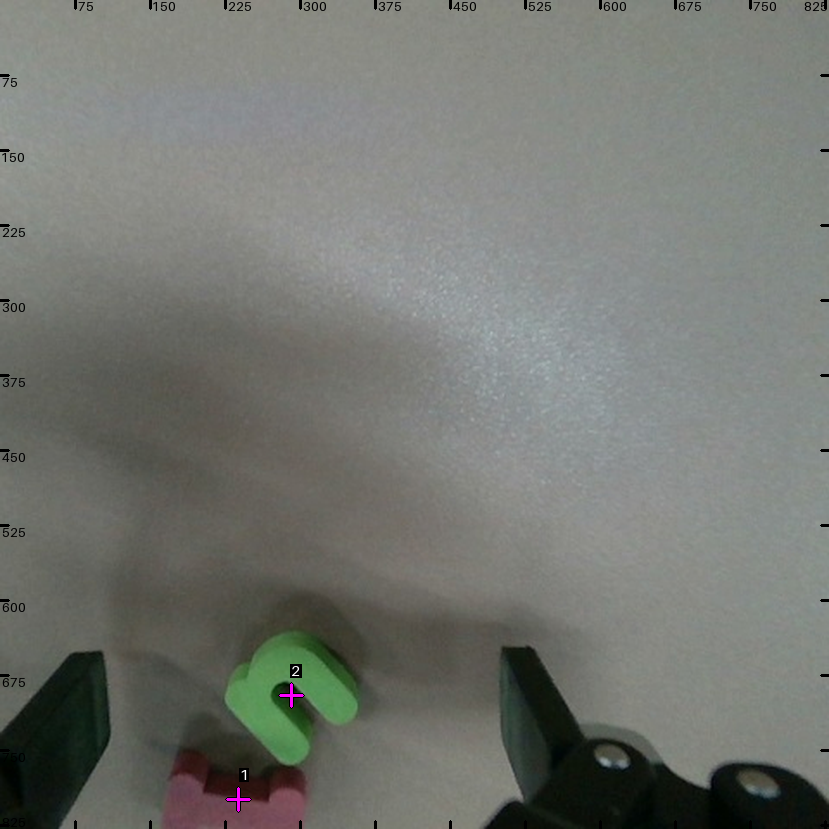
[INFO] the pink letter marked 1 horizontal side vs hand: Left.
